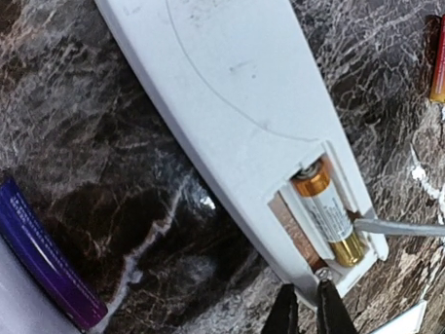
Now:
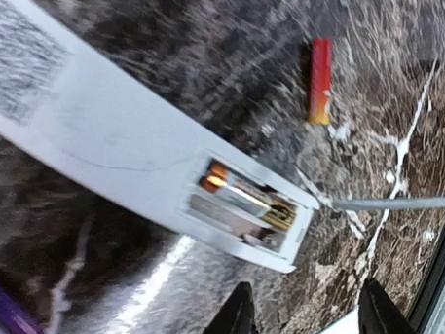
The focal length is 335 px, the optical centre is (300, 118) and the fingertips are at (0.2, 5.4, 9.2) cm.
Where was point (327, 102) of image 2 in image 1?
out of view
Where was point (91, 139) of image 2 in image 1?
[215, 53]
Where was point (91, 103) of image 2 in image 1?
[232, 6]
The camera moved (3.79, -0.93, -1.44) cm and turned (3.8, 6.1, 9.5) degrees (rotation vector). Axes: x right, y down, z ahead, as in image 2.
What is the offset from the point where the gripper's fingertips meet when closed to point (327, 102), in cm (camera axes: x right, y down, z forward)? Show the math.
In image 1: out of view, so can't triangulate
Depth ~ 16.3 cm
Right of the camera = (x - centre x) * depth / focal length = (327 - 300) * 16.3 / 335 = 1.3 cm
Down from the camera = (y - centre y) * depth / focal length = (102 - 118) * 16.3 / 335 = -0.8 cm
Offset = (right, down, depth) - fingertips = (1.3, -0.8, 16.3) - (0.2, 5.4, 9.2) = (1.1, -6.2, 7.1) cm
Between the fingers? no
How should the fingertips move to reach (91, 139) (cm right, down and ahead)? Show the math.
In image 1: (215, 53)
Lens distortion: too large to triangulate
Depth ~ 8.1 cm
Right of the camera ~ -5.9 cm
Down from the camera ~ 0.6 cm
Offset = (right, down, depth) - fingertips = (-5.9, 0.6, 8.1) - (0.2, 5.4, 9.2) = (-6.1, -4.8, -1.1) cm
Between the fingers? no
